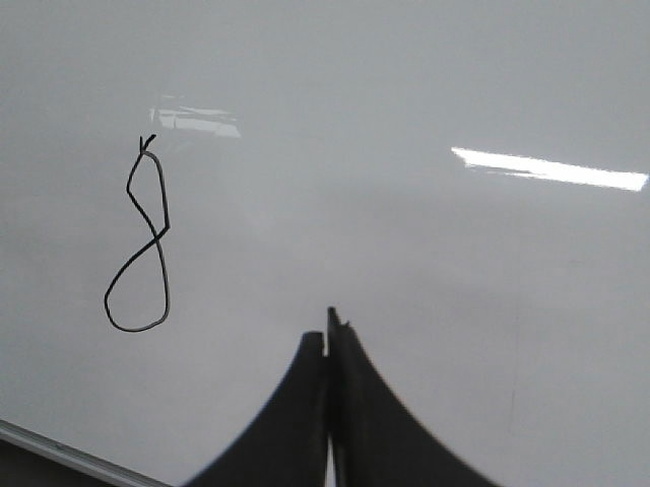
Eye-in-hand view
> In this picture, how far from the camera is the spot at (509, 295)? Measure in mm. Answer in JSON.
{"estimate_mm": 317}
> Distance of the spot at (503, 420) from the lens? Measure in mm. Answer in JSON.
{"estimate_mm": 321}
> I need the actual distance from the spot at (157, 249) to the spot at (248, 412), not the on-screen one. Measure in mm. Answer in JSON.
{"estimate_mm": 148}
> Tell me if the spot at (385, 129) is nearer to the camera than 500 millimeters. Answer in JSON.
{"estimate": true}
> how far away is the spot at (465, 119) from the spot at (385, 129)
Measure in mm. Answer in JSON.
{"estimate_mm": 52}
> Report the depth value at the spot at (182, 22). Measure in mm. Answer in JSON.
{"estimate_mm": 384}
